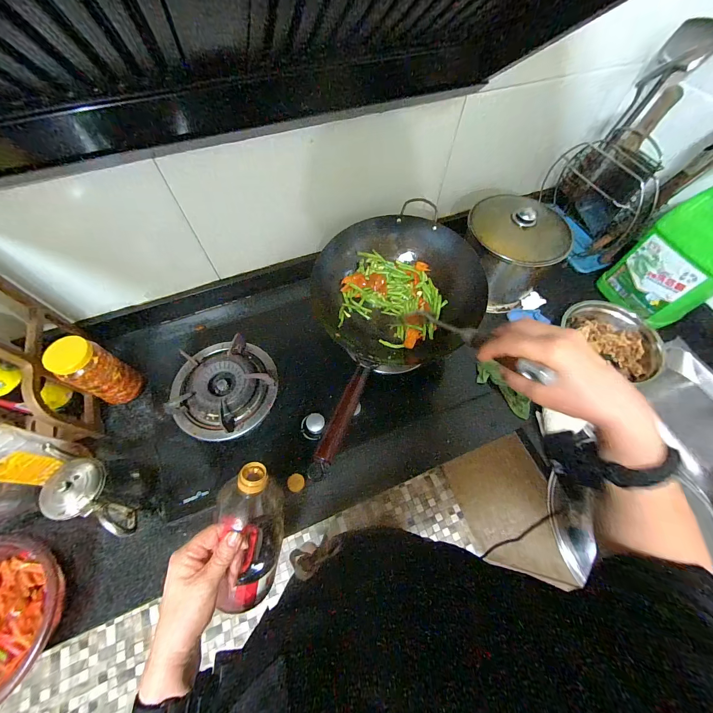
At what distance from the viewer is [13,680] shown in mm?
420

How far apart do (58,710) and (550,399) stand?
176.7 centimetres

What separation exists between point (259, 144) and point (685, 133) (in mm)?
918

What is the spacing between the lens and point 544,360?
281mm

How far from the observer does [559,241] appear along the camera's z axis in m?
0.682

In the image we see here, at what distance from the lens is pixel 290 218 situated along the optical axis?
0.714m

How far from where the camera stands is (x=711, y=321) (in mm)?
726

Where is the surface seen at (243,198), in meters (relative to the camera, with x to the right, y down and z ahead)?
(-0.237, -0.331, 0.634)

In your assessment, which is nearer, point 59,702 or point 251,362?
point 251,362

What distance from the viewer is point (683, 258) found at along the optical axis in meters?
0.639

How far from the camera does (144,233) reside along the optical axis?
0.818 metres

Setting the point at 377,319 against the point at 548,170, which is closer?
the point at 377,319

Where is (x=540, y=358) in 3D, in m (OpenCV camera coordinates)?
(0.172, 0.002, 0.284)

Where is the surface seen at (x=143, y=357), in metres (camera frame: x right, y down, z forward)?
(-0.485, 0.002, 0.690)

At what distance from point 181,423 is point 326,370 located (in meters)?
0.319

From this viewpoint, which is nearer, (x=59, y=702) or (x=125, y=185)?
(x=125, y=185)

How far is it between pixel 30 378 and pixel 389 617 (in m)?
0.733

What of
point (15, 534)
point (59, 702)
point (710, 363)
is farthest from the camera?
point (59, 702)

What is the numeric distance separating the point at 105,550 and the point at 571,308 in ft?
3.549

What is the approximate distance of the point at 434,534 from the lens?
1.231 meters

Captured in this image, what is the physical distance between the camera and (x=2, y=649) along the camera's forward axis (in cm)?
46.0

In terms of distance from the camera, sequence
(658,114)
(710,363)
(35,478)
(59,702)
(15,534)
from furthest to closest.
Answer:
(59,702) > (710,363) > (658,114) > (15,534) > (35,478)

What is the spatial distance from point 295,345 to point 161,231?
548mm
